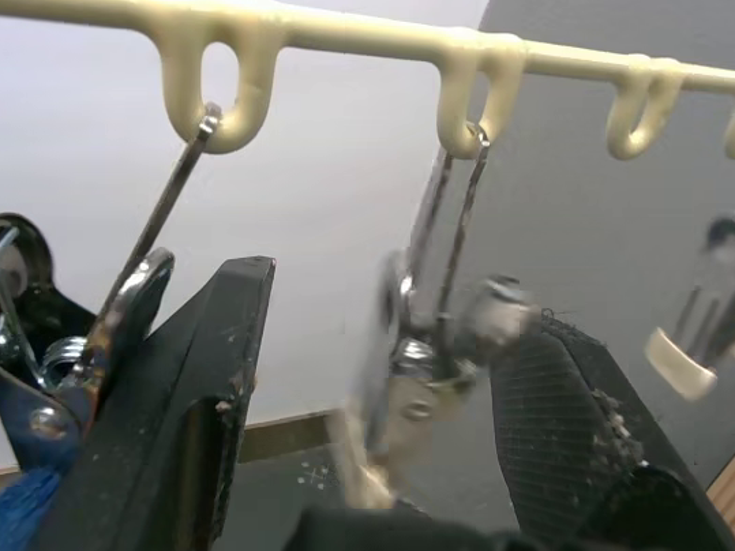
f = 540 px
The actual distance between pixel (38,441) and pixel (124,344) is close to nineteen millimetres.
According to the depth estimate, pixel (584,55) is one hundred thirty-one millimetres from the camera.
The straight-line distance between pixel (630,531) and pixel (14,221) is ninety-four millimetres.
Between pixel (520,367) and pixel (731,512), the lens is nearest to pixel (520,367).
